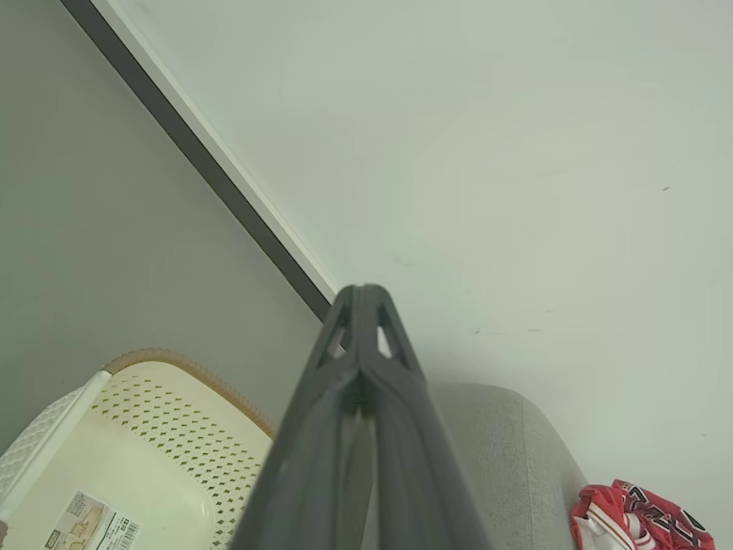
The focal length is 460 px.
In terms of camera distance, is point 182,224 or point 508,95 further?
point 182,224

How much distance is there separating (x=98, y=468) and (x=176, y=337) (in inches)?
7.10

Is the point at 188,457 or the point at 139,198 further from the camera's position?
the point at 139,198

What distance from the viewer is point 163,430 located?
0.46 metres

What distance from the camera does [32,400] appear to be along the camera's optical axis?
42.2 cm

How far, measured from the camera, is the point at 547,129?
1.909ft

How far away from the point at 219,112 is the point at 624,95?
0.52 metres

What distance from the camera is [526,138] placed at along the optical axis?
23.33 inches

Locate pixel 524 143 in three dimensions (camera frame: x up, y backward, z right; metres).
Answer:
(0.172, -0.596, 0.208)

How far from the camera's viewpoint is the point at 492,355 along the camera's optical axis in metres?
0.82

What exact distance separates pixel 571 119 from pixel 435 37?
0.20 metres

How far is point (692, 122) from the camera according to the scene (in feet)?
1.80

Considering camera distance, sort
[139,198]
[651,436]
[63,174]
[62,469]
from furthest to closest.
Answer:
1. [651,436]
2. [139,198]
3. [63,174]
4. [62,469]

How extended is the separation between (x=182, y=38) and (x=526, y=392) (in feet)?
2.67

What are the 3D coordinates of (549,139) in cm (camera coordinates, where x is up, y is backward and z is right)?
(17.5, -58.8, 23.7)

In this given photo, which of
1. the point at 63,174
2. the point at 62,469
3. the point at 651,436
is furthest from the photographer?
the point at 651,436

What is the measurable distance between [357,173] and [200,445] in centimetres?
40.9

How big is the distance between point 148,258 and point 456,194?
0.43m

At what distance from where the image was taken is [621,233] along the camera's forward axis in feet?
2.13

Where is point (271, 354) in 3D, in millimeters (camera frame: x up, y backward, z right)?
(-128, -719, -151)

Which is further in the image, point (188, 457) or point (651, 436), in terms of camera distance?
point (651, 436)

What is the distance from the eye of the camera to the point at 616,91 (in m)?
0.54

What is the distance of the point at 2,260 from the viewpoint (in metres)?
0.44
